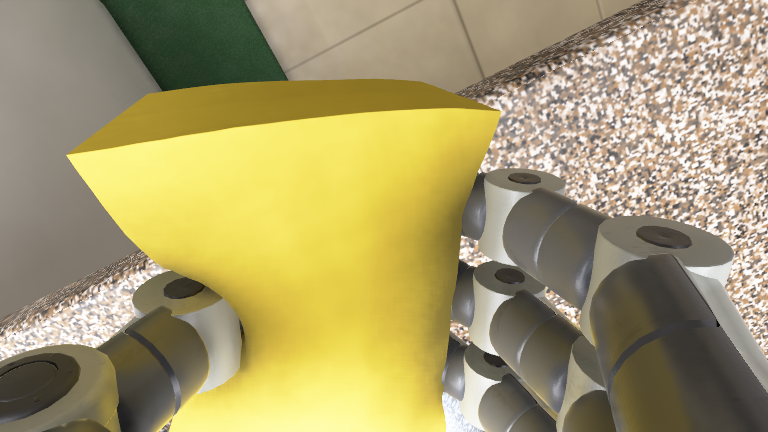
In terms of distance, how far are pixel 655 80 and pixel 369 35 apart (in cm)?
96.2

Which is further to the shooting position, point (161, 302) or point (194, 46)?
point (194, 46)

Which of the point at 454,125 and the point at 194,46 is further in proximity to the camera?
the point at 194,46

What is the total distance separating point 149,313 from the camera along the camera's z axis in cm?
11.2

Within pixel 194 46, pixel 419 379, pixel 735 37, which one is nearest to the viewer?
pixel 419 379

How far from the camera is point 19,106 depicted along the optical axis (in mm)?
702

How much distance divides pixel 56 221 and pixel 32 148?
0.394 feet

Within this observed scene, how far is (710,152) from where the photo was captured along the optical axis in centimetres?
30.0

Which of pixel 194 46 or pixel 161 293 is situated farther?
pixel 194 46

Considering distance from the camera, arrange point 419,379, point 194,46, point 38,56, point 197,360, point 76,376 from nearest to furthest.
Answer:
point 76,376, point 197,360, point 419,379, point 38,56, point 194,46

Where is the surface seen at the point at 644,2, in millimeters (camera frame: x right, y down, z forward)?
(164, -134, 291)

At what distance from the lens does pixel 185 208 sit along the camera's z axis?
0.325ft

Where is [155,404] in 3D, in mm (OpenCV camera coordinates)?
(-50, 41, 102)

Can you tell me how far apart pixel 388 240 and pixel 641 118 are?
250mm

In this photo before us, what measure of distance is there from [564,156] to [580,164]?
0.042ft

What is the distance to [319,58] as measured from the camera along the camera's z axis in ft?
3.81

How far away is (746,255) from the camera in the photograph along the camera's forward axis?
33.3 cm

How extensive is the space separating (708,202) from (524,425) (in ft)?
0.88

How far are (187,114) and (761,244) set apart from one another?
1.279 feet

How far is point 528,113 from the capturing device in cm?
28.4

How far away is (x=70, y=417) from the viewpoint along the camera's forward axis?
0.274ft

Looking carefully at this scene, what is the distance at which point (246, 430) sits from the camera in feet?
0.44

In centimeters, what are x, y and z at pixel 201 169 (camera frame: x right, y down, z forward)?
(-3.7, -0.9, 9.3)
